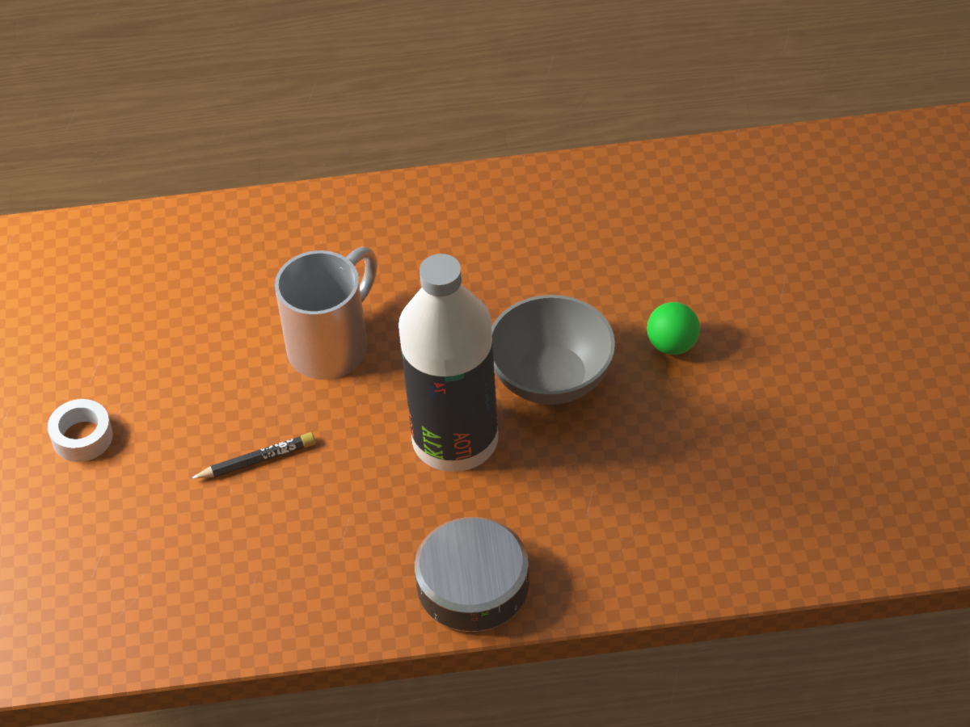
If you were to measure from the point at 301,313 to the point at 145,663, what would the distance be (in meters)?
0.300

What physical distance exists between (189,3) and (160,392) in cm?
139.2

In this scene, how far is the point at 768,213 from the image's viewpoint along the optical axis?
190.2 centimetres

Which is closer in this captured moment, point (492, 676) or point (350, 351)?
point (350, 351)

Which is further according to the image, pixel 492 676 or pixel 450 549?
pixel 492 676

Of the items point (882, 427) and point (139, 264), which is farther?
point (139, 264)

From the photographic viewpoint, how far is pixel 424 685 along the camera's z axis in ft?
7.851

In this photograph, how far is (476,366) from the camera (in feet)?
5.432

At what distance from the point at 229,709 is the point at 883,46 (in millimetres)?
1281

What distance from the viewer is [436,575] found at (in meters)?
1.644

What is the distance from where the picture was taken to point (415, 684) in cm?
239.4

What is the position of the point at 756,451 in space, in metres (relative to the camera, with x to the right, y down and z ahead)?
(0.213, 0.070, 1.745)

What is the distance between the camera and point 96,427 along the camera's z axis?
1.765 metres

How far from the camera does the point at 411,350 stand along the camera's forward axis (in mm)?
1643

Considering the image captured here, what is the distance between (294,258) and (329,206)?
158 mm

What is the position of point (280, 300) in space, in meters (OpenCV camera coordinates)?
(-0.161, -0.050, 1.755)

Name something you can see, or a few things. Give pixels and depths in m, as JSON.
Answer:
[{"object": "ball", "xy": [673, 328], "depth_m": 1.778}, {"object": "pencil", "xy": [258, 456], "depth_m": 1.753}]

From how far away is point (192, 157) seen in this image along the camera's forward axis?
290.3 cm
